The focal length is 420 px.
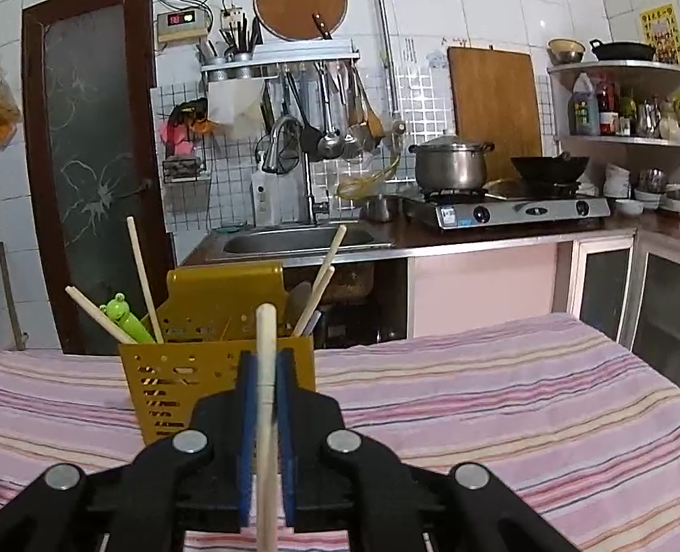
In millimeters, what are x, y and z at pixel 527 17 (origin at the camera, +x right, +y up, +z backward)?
(940, 1155, -1524)

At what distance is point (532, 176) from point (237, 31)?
122.4 cm

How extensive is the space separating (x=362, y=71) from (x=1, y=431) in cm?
159.4

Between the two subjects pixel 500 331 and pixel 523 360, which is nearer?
pixel 523 360

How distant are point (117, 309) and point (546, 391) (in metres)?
0.422

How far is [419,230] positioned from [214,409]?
1.250m

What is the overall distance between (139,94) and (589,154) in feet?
6.622

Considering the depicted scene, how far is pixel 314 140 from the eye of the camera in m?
1.408

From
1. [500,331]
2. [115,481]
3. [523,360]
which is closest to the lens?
[115,481]

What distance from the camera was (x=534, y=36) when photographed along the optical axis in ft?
5.085

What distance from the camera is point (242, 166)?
1.527m

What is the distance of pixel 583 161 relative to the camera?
4.159 feet

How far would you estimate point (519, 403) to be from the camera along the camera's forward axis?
1.276 ft

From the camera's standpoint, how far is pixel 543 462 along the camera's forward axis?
301 millimetres

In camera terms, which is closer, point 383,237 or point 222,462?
point 222,462

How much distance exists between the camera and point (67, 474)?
0.059m

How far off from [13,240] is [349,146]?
155.3 centimetres

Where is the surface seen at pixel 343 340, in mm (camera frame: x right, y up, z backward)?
(14, -232, -1509)

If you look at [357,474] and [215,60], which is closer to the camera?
[357,474]

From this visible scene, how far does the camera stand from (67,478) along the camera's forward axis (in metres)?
0.058

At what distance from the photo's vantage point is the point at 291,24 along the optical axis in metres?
1.395

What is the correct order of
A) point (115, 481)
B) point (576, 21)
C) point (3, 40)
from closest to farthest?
point (115, 481) → point (3, 40) → point (576, 21)

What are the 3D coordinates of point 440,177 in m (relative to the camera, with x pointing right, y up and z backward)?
(0.321, 0.301, -1.259)
